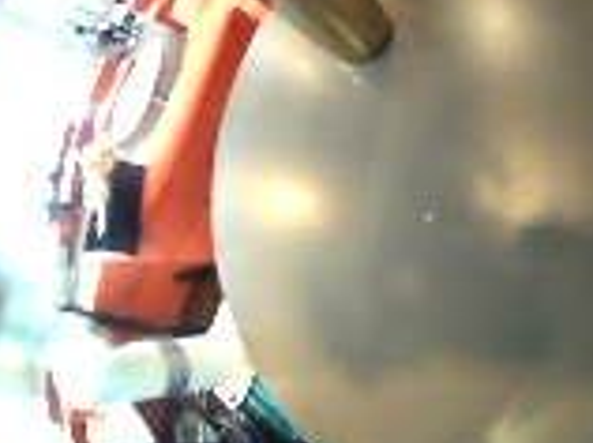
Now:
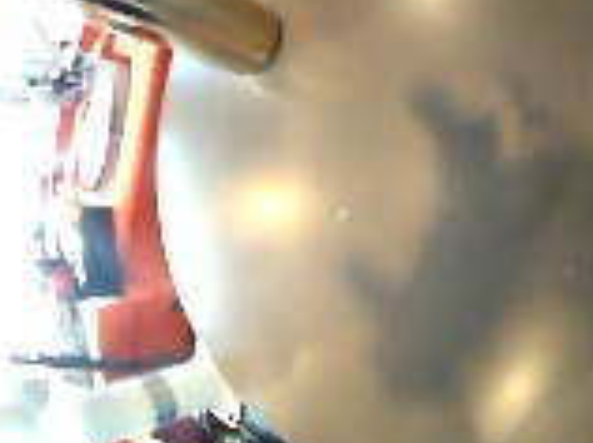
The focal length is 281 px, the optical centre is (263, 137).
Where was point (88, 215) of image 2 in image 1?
[120, 169]
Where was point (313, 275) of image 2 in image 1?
[380, 271]
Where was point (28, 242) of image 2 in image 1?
[41, 181]
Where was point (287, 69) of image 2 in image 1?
[389, 67]
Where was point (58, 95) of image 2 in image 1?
[103, 47]
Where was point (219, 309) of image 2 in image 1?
[262, 288]
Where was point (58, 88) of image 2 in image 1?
[104, 40]
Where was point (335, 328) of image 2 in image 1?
[391, 325]
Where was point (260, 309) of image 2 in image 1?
[312, 296]
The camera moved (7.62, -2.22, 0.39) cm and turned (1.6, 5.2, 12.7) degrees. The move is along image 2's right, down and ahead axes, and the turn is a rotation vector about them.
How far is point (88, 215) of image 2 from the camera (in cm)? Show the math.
Same point in image 1: (120, 169)
Lens distortion: too large to triangulate
Depth by eye: about 98.3 cm
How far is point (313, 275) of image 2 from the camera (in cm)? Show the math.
Same point in image 1: (380, 271)
Lens distortion: too large to triangulate
Depth by eye: about 27.0 cm
